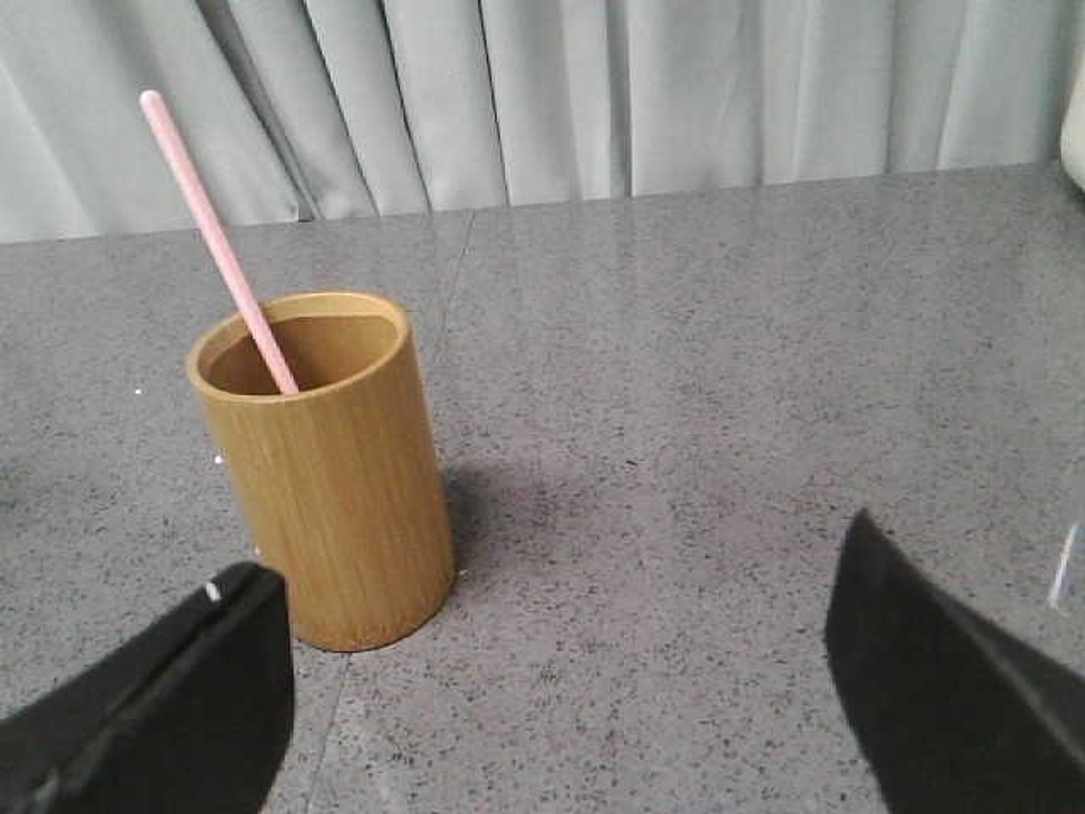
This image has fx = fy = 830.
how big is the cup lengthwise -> 5.9 in
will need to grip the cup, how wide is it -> 3.0 in
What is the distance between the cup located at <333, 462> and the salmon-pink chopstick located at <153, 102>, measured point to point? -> 5.9 in
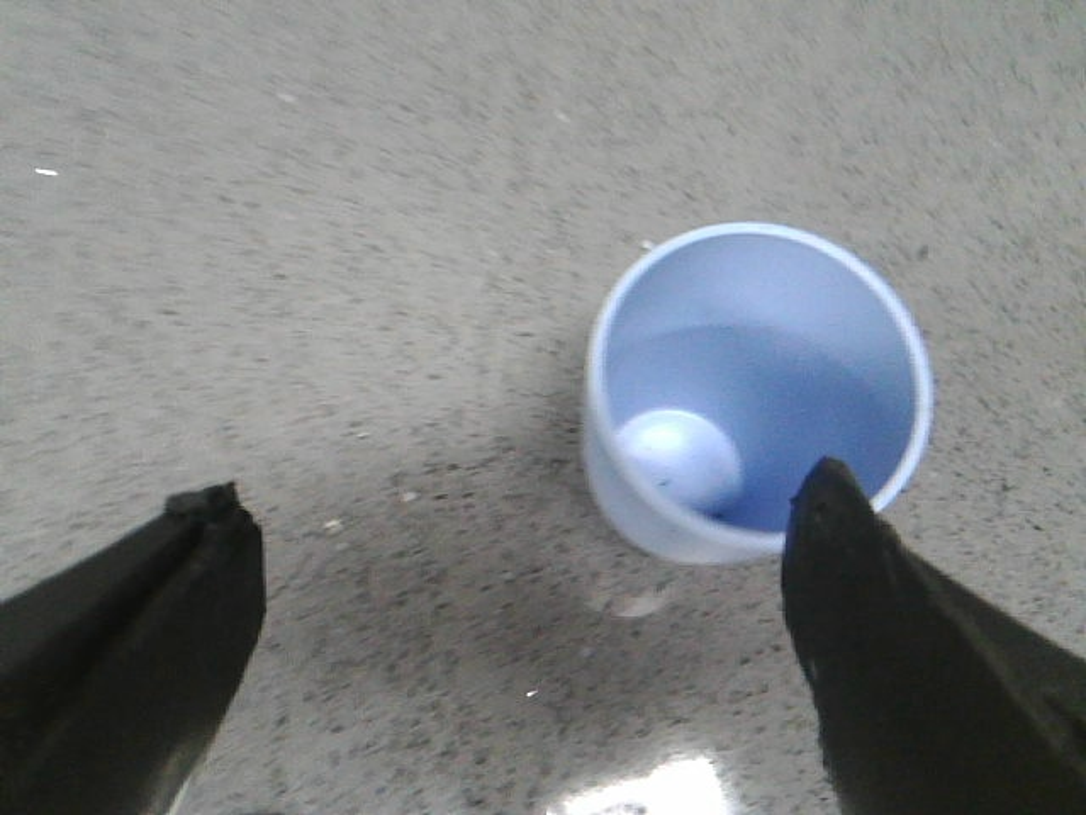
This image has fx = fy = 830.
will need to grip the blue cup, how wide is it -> 3.1 in
